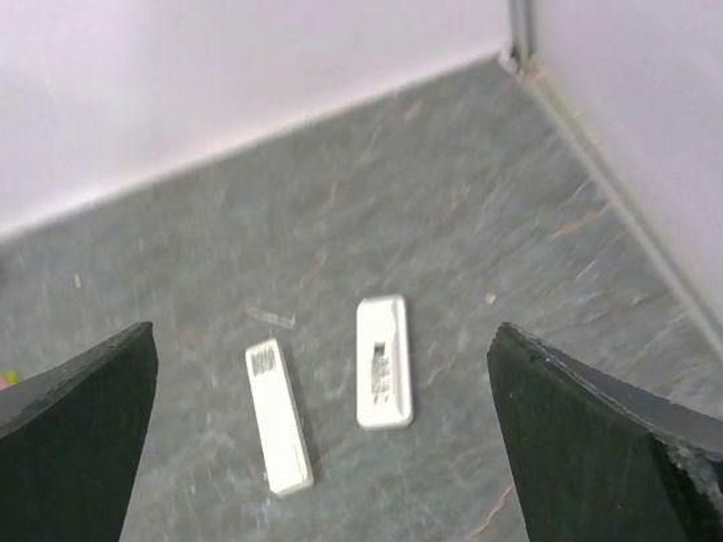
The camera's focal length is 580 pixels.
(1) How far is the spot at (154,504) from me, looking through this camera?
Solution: Around 52.7 cm.
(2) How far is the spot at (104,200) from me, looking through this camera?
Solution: Around 84.7 cm.
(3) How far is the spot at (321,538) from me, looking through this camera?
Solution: Around 46.9 cm.
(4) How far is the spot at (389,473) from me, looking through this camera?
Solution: Around 48.7 cm.
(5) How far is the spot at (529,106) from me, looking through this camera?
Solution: Around 71.0 cm.
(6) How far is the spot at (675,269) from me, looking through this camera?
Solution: Around 52.8 cm.
